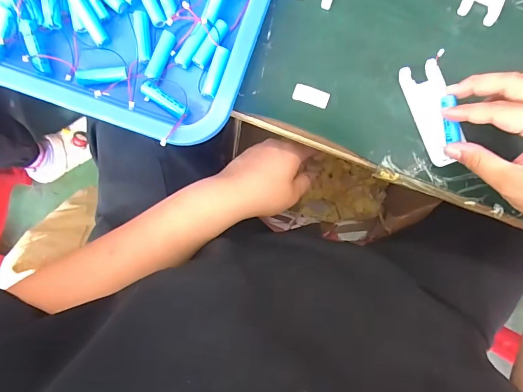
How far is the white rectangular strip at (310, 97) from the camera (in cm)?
36.4
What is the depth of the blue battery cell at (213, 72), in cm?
35.1
